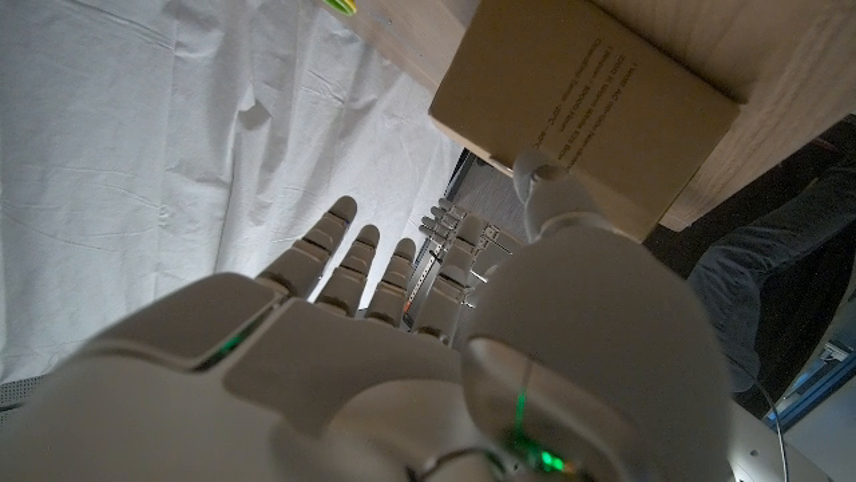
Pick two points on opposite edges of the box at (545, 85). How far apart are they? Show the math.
Actual size: about 15.0 cm
Edge pixels: (464, 36), (692, 176)
Size in pixels = sqrt((692 - 464)^2 + (176 - 36)^2) = 268 px
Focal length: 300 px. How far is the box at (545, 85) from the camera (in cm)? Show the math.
Distance from the camera = focal length * actual size / size in pixels = 300 * 15.0 / 268 = 16.8 cm
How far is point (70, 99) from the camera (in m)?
0.455
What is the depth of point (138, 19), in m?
0.466
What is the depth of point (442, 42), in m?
0.374
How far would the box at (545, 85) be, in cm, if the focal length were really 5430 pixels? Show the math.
Distance from the camera = focal length * actual size / size in pixels = 5430 * 15.0 / 268 = 303.9 cm
